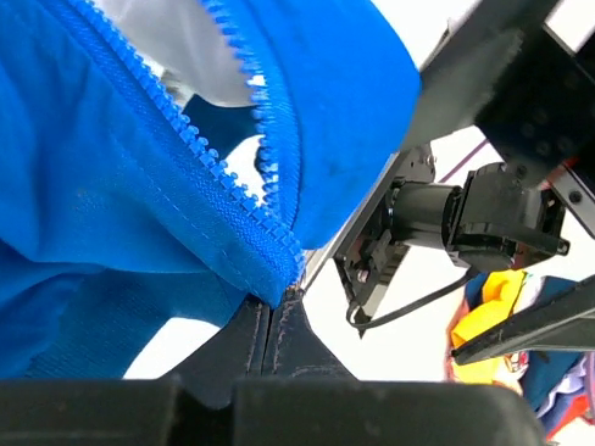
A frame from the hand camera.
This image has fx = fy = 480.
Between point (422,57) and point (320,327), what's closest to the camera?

point (320,327)

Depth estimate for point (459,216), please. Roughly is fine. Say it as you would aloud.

sixteen inches

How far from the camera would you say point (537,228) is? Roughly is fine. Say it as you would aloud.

fourteen inches

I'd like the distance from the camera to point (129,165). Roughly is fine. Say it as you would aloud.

five inches

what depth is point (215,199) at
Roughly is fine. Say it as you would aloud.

five inches

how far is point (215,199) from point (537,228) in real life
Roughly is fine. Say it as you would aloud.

thirteen inches

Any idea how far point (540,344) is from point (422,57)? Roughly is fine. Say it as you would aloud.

seventeen inches

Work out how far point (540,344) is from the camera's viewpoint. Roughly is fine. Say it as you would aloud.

six inches

